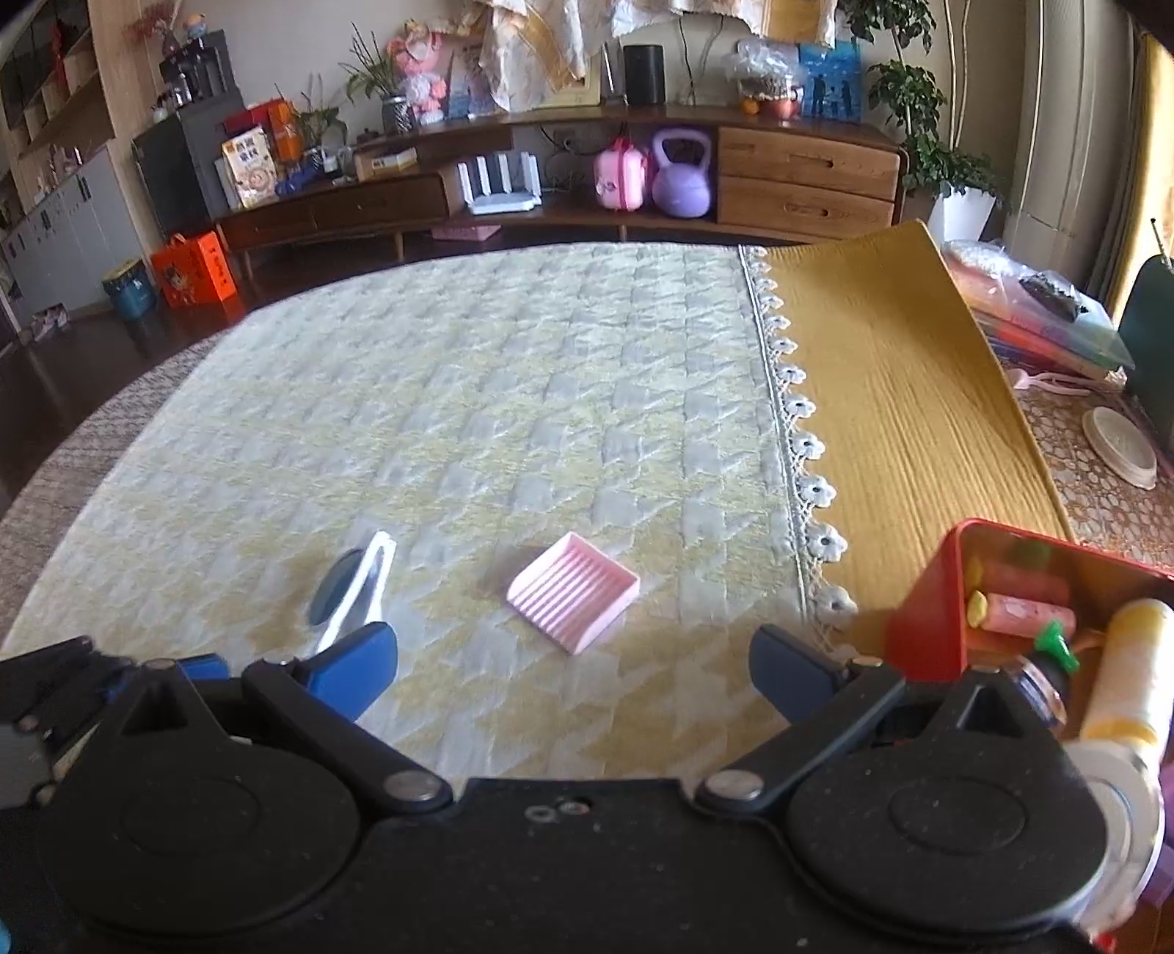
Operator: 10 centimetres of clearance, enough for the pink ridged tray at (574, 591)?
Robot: Yes
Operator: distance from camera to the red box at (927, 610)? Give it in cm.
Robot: Approximately 16.7 centimetres
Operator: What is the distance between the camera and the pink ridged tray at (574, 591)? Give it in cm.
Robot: Approximately 23.3 centimetres
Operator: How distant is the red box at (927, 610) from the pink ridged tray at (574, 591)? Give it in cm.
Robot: Approximately 14.4 centimetres
